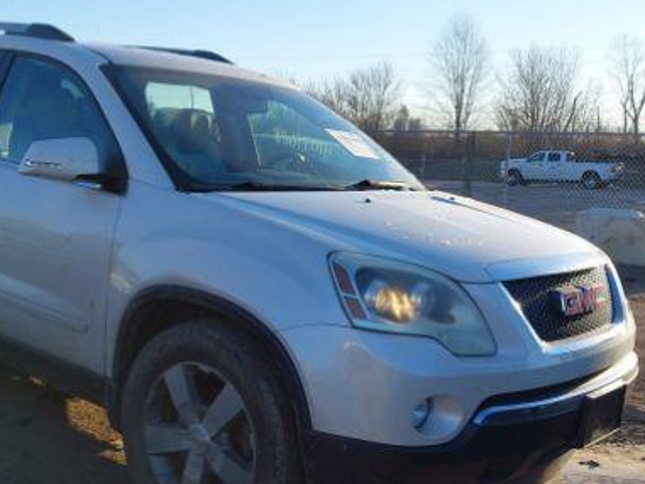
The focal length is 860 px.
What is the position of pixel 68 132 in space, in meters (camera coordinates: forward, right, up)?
(3.84, -1.13, 0.49)

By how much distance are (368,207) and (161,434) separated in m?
1.20

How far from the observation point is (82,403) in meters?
4.80

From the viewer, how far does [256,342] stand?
9.69 ft

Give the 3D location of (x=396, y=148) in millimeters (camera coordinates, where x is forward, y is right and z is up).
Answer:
(23791, 2022, 2545)

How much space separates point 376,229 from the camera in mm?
3065

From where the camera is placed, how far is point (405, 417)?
2.64m

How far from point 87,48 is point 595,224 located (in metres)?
9.04

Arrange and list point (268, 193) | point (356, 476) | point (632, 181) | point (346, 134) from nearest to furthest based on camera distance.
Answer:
point (356, 476) → point (268, 193) → point (346, 134) → point (632, 181)

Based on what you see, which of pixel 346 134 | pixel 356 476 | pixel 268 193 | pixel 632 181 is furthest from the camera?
pixel 632 181

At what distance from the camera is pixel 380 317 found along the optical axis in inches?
107

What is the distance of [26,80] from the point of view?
4151 millimetres

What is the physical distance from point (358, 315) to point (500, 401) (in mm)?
552

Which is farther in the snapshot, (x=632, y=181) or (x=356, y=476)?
(x=632, y=181)

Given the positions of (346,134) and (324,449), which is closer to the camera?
(324,449)

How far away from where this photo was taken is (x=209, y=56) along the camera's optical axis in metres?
4.94

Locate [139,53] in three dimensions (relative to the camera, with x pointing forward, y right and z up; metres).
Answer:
(4.17, -0.88, 0.90)

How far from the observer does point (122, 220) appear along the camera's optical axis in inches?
133

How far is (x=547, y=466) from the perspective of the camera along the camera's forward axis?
124 inches

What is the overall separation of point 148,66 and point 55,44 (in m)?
0.48

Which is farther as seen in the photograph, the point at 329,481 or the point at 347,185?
the point at 347,185

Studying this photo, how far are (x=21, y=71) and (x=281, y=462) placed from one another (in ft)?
8.07

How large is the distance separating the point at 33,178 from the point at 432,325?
199 centimetres
